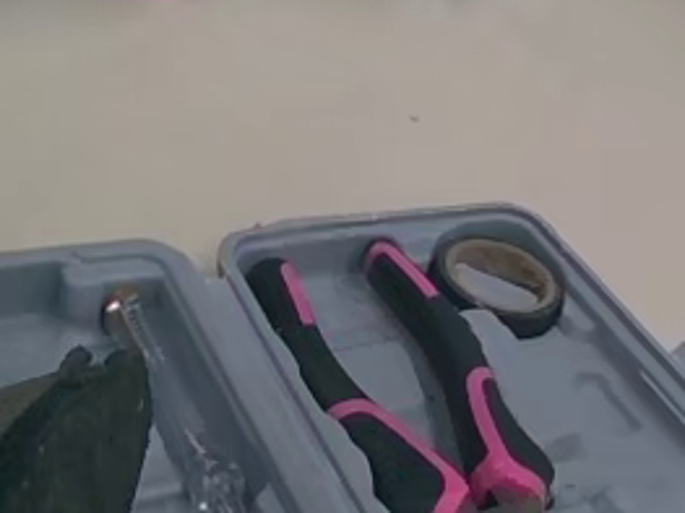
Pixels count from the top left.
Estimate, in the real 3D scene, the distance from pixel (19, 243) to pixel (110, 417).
Somewhere around 0.229 meters.

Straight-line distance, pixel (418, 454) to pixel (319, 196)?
Roughly 0.135 meters in a straight line.

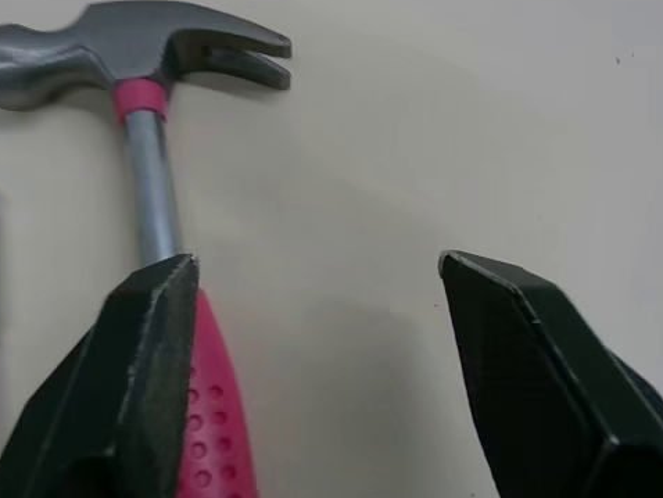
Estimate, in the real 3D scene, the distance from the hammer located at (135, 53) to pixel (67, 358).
Somewhere around 0.102 meters.

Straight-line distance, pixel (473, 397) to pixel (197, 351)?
Roughly 0.053 meters in a straight line.

